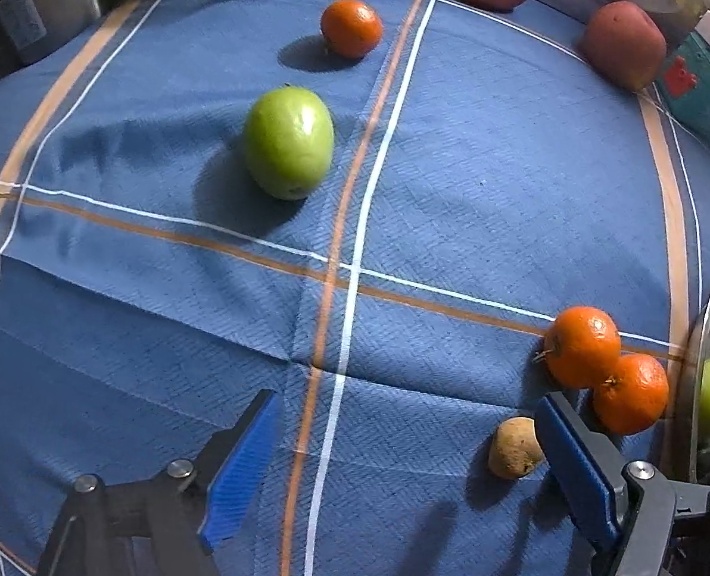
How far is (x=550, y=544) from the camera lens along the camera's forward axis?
127 mm

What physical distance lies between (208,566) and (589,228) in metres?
0.213

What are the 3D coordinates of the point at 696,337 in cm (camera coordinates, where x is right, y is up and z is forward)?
(19.5, -2.9, 14.1)

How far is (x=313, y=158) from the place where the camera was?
0.134 meters

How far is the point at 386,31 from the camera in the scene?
7.50 inches

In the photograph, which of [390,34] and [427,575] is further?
[390,34]

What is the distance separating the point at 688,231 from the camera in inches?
7.07

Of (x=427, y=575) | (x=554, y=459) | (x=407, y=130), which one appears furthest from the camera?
(x=407, y=130)

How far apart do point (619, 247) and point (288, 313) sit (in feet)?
0.592

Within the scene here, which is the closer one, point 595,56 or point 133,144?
point 133,144

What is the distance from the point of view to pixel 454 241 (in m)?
0.159

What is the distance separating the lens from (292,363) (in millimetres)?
139

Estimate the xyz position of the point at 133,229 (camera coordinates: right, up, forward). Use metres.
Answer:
(-0.103, 0.026, 0.144)

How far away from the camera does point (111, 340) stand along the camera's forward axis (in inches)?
5.19

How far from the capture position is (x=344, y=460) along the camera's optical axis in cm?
13.2

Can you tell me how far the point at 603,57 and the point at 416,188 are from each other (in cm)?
21.7
